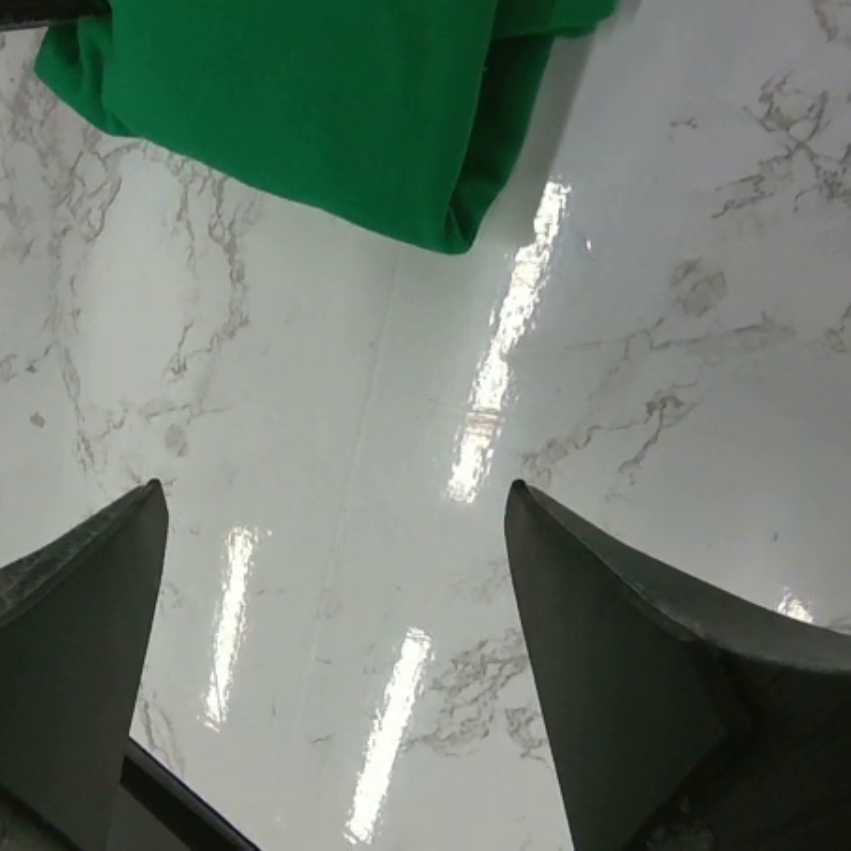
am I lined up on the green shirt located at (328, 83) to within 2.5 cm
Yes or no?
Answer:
No.
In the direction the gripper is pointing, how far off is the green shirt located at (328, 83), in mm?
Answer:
Approx. 96 mm.
